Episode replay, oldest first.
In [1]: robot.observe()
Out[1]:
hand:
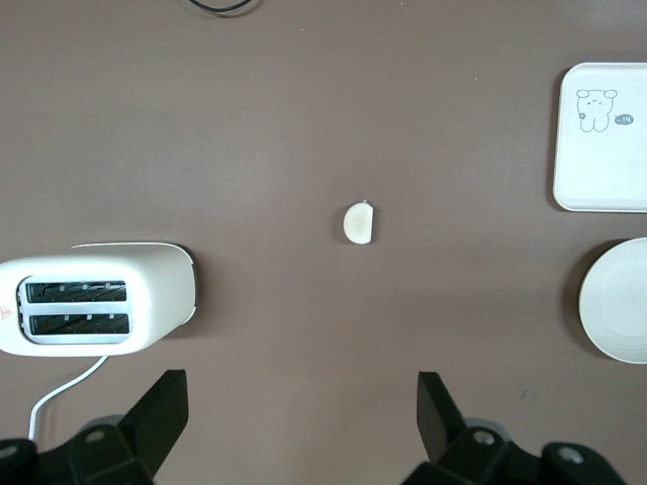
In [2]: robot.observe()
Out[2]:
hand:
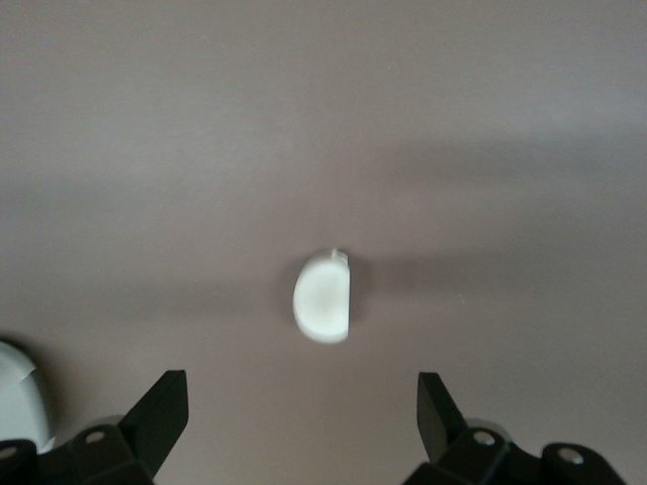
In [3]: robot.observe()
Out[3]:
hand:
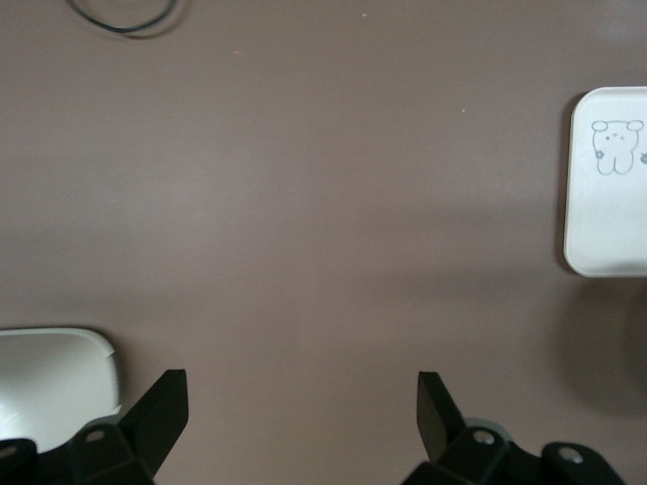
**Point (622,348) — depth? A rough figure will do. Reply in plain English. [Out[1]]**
About 24 in.

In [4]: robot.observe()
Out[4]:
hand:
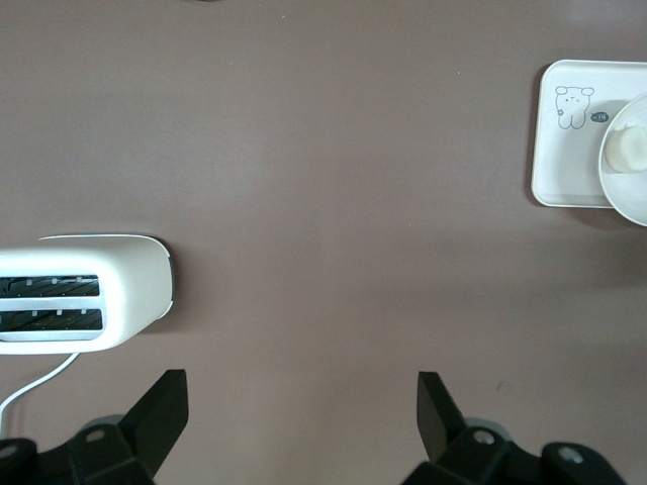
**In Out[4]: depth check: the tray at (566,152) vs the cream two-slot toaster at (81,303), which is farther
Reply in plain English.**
The tray, by depth.

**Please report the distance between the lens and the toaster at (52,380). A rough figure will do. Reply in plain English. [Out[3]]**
17 in from the camera.

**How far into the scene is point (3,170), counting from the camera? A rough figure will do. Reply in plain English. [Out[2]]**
Somewhere near 12 in.

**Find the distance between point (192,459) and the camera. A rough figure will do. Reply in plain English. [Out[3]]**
Approximately 20 in.

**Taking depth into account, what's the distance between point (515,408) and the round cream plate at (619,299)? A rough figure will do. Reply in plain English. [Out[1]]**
Somewhere around 10 in.

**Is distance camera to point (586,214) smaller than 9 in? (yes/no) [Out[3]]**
No.

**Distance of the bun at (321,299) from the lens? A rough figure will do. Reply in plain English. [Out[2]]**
It's roughly 12 in from the lens.

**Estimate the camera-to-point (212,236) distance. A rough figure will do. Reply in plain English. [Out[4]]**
About 24 in.

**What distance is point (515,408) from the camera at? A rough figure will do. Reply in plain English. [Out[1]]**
I'd say 25 in.

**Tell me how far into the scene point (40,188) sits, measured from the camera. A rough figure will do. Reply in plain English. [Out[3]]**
Looks like 19 in.

